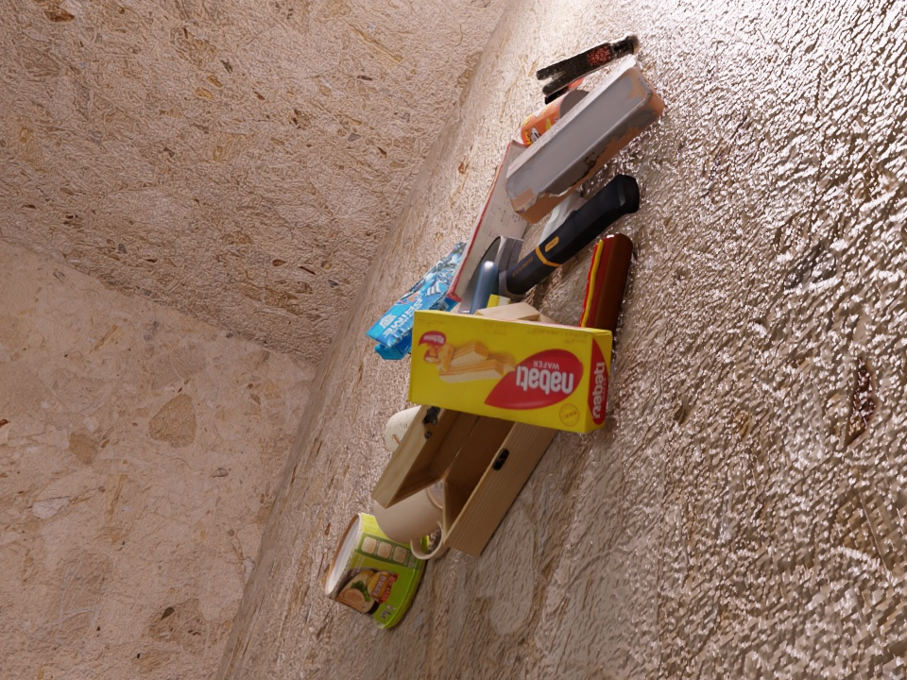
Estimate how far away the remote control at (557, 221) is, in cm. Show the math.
Edges: (537, 245), (586, 199)
Physical span parallel to the image plane ≈ 8.9 cm
Apparent span = √((586 - 537)² + (245 - 199)²) = 67 px
Focal length ≈ 870 px
Distance from the camera = focal length · physical span / apparent span = 870 · 8.9 / 67 = 115.6 cm
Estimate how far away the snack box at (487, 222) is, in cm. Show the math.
Edges: (524, 145), (461, 302)
Physical span parallel to the image plane ≈ 26.8 cm
Apparent span = √((524 - 461)² + (302 - 145)²) = 169 px
Distance from the camera = focal length · physical span / apparent span = 870 · 26.8 / 169 = 138.0 cm
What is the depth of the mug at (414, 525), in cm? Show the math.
Edges: (430, 485), (430, 560)
Physical span parallel to the image plane ≈ 9.4 cm
Apparent span = 560 - 485 = 75 px
Distance from the camera = focal length · physical span / apparent span = 870 · 9.4 / 75 = 109.0 cm
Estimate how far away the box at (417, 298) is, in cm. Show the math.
Edges: (368, 337), (465, 243)
Physical span parallel to the image plane ≈ 22.4 cm
Apparent span = √((465 - 368)² + (337 - 243)²) = 135 px
Distance from the camera = focal length · physical span / apparent span = 870 · 22.4 / 135 = 144.4 cm
